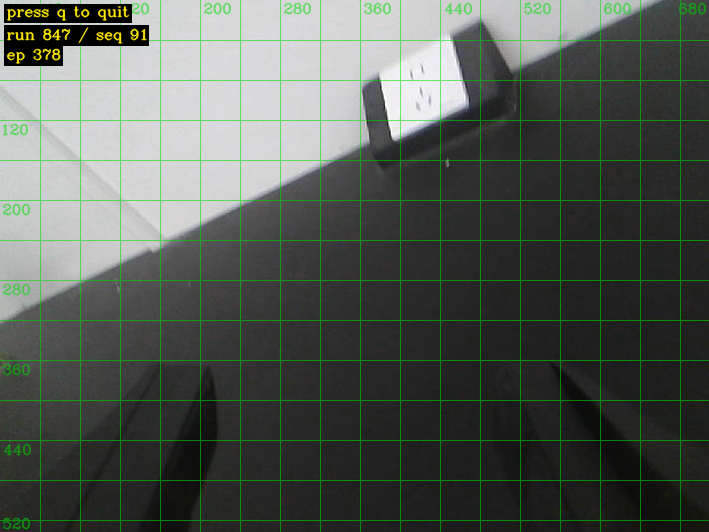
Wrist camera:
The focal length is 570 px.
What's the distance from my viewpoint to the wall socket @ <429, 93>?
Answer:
57.9 cm
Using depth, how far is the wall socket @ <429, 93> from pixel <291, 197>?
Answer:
23.5 cm
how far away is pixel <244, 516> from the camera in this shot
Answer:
37.3 cm
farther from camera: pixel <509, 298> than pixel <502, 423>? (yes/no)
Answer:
yes
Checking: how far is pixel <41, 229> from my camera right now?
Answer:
94.9 cm
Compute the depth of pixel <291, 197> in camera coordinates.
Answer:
72.8 cm
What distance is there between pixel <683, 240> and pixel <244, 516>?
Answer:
31.6 cm
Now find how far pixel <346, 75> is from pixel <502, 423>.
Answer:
59.1 cm
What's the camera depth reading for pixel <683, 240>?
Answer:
32.3 cm
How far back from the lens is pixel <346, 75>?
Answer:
64.4 cm
